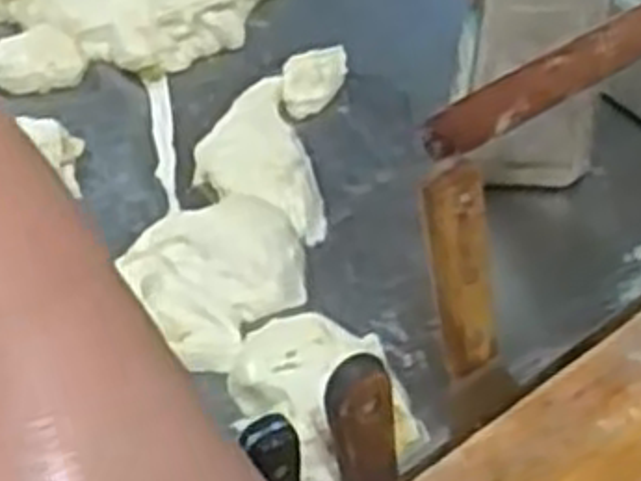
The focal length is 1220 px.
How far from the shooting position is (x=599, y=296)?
684 mm

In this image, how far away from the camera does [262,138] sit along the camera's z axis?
75.4 cm

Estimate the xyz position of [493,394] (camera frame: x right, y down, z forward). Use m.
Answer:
(0.092, 0.082, 0.648)

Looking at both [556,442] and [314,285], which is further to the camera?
[314,285]

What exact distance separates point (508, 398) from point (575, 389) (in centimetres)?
3.8

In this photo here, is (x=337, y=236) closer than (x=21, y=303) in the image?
No

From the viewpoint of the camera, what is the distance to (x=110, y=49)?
820 millimetres

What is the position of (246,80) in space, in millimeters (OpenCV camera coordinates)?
(-48, -102, 807)

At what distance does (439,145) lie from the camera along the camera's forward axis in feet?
1.938

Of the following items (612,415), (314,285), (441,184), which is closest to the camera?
(441,184)

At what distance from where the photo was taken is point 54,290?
0.687ft

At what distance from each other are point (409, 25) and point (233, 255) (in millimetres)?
234

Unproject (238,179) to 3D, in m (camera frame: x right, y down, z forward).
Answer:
(-0.048, -0.035, 0.728)

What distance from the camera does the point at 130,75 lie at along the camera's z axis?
813 millimetres

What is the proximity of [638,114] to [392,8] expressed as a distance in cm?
18.5

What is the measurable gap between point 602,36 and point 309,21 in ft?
0.835

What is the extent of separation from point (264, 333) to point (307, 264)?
6.2 centimetres

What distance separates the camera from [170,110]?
0.798 meters

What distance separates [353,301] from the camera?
69.6 centimetres

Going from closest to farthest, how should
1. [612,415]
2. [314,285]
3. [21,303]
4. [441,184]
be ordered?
[21,303] < [441,184] < [612,415] < [314,285]

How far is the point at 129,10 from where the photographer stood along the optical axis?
0.822 m

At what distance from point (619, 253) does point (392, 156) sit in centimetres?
15.2
